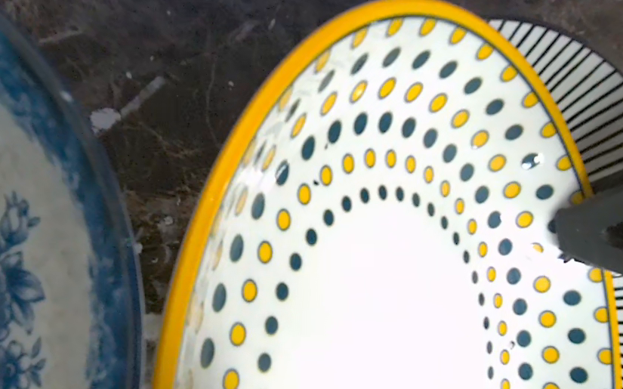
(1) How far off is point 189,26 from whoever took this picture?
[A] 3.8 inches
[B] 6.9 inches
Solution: [B]
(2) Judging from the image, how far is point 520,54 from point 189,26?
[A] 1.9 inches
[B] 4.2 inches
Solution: [B]
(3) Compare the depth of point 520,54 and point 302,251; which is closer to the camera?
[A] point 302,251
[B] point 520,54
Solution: [A]
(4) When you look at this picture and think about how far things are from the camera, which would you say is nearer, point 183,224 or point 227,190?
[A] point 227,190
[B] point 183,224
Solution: [A]
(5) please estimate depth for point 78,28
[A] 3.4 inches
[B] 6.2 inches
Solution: [B]
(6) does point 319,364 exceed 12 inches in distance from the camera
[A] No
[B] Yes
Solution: [A]
